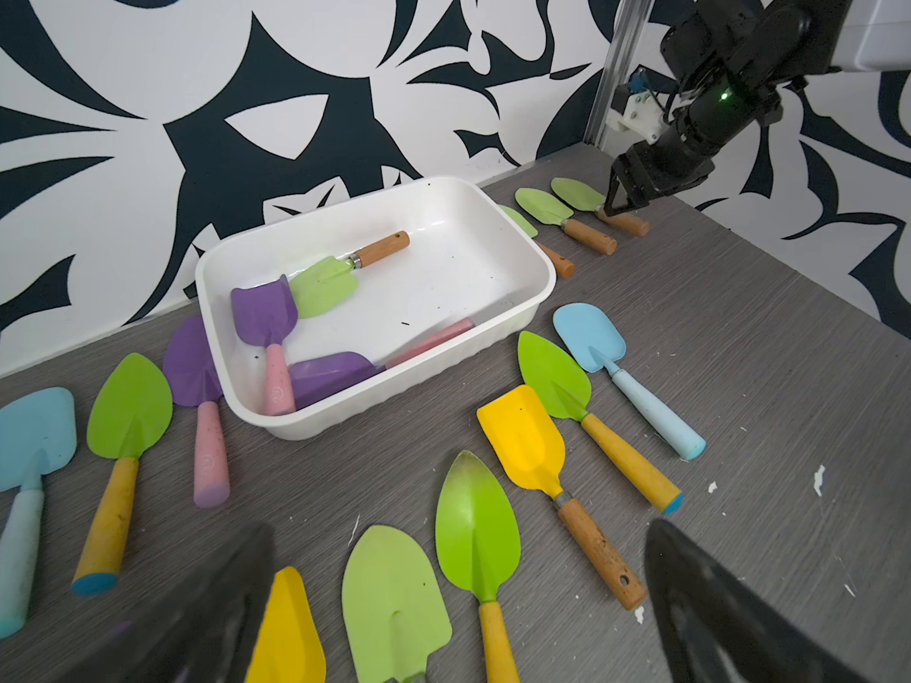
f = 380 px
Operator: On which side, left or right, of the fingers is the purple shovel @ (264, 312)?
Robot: Left, as far as I can tell.
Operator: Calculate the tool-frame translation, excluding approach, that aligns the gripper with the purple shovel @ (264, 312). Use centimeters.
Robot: Shift 21.1 centimeters to the left and 9.1 centimeters down.
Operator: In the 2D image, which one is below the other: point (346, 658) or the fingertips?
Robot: Point (346, 658) appears below the fingertips in the 2D image.
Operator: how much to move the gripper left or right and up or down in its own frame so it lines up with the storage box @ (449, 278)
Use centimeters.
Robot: The in-plane displacement from the gripper axis to the storage box @ (449, 278) amounts to 0.1 centimeters to the left and 8.6 centimeters down.
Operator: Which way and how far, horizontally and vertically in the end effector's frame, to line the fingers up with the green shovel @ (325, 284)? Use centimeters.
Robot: To center the green shovel @ (325, 284) on the tool axis, the gripper moves 15.4 centimeters to the left and 7.8 centimeters down.
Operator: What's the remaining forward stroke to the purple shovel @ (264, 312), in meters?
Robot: 0.331 meters or so.
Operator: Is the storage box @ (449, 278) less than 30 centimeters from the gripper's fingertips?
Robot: No.
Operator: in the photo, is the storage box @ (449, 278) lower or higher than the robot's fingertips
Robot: In the photo, the storage box @ (449, 278) appears higher than the robot's fingertips.
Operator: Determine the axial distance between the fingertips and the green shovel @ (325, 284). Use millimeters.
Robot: 380 millimeters from the fingertips.
